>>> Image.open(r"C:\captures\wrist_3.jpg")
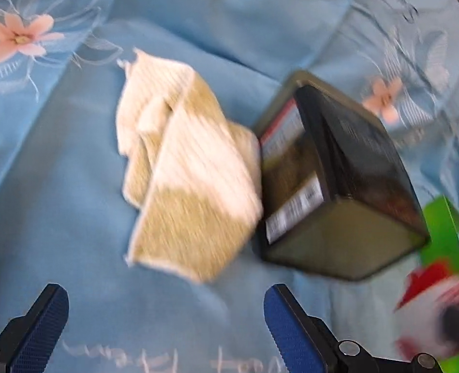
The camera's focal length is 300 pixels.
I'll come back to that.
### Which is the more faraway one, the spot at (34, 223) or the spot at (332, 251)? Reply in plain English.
Given the spot at (34, 223) and the spot at (332, 251), the farther one from the lens is the spot at (332, 251).

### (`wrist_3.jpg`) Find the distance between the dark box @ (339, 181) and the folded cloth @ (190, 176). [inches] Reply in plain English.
The real-world distance between the dark box @ (339, 181) and the folded cloth @ (190, 176) is approximately 3.8 inches.

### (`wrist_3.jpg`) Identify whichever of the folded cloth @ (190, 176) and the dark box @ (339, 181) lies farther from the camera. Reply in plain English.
Out of the folded cloth @ (190, 176) and the dark box @ (339, 181), the one further from the camera is the folded cloth.

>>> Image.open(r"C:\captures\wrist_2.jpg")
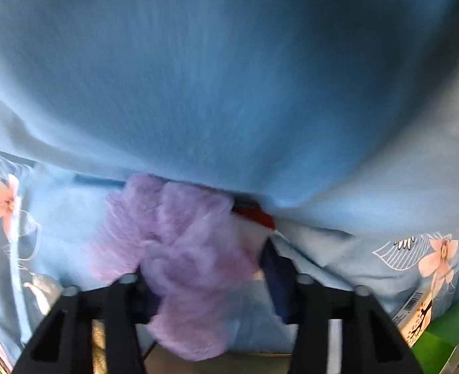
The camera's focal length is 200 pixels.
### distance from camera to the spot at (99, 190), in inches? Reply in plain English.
From where the picture was taken, the spot at (99, 190) is about 5.4 inches away.

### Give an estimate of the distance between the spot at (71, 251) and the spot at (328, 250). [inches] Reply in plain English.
Measured point to point, the spot at (71, 251) and the spot at (328, 250) are 8.4 inches apart.

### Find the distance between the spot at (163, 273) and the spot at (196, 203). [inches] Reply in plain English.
Straight-line distance, the spot at (163, 273) to the spot at (196, 203): 1.5 inches.

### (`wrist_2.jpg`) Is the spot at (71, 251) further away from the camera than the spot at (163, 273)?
Yes

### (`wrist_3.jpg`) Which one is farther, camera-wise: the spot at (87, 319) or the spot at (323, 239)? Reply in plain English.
Depth comparison of the spot at (87, 319) and the spot at (323, 239): the farther is the spot at (323, 239).

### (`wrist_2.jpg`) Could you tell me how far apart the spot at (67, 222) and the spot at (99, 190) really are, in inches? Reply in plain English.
The direct distance between the spot at (67, 222) and the spot at (99, 190) works out to 2.2 inches.

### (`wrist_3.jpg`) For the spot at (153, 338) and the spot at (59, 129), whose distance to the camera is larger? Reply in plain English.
Between the spot at (153, 338) and the spot at (59, 129), the one lying at greater depth is the spot at (59, 129).

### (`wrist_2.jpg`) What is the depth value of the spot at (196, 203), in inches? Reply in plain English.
The z-distance from the camera to the spot at (196, 203) is 4.1 inches.

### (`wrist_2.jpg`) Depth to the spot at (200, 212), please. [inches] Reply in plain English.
Judging by eye, the spot at (200, 212) is 4.0 inches from the camera.

